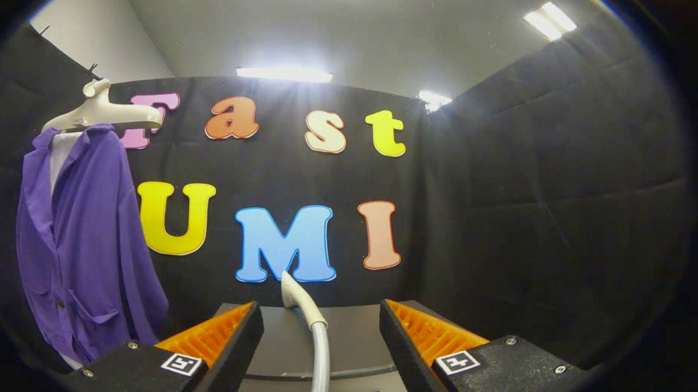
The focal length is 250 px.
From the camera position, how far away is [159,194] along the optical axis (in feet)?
2.33

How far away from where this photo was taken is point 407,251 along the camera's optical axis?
39.28 inches

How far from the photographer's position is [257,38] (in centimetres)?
212.9

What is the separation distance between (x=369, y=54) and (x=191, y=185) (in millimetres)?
2705

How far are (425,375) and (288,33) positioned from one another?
3.02 m

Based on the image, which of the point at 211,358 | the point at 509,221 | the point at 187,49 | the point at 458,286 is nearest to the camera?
the point at 211,358

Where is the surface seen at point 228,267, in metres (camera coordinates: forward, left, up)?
(0.736, 0.400, -0.279)

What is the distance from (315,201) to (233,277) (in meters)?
0.44

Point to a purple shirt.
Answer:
(81, 249)

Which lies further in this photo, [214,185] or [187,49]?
[187,49]

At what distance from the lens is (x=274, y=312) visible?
50.4 cm

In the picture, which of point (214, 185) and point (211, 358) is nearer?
point (211, 358)

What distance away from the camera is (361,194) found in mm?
999

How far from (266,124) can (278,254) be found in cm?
59.9

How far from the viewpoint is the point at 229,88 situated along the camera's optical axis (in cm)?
93.1

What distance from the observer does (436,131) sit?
115.0 cm

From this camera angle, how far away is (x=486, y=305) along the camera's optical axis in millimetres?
718

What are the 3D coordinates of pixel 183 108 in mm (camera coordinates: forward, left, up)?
(827, 688, 437)

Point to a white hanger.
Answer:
(102, 111)
